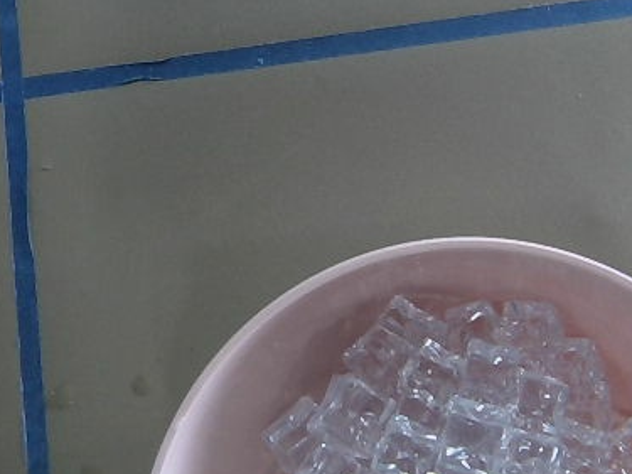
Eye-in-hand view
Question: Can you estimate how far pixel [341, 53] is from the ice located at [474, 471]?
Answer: 182 millimeters

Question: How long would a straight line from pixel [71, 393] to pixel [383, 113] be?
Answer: 184 millimeters

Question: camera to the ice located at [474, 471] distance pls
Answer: 285 millimeters

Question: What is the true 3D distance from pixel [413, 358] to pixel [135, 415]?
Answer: 131 millimeters

